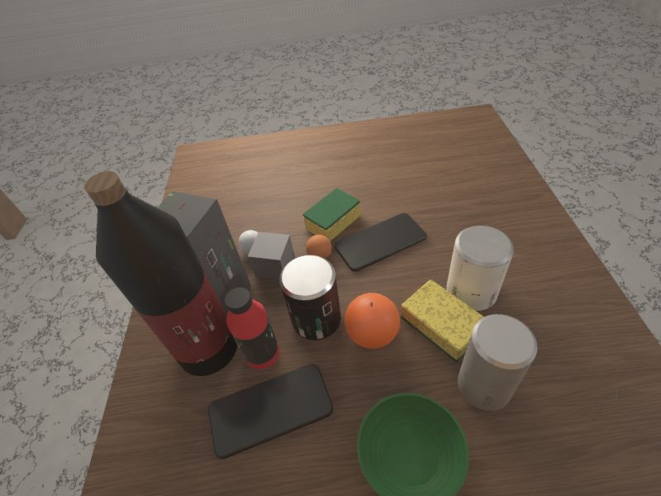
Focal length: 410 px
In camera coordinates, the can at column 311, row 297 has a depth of 516 mm.
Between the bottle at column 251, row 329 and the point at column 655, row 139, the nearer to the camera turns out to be the bottle at column 251, row 329.
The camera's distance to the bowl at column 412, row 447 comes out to 486 mm.
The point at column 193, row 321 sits 489 mm from the camera.
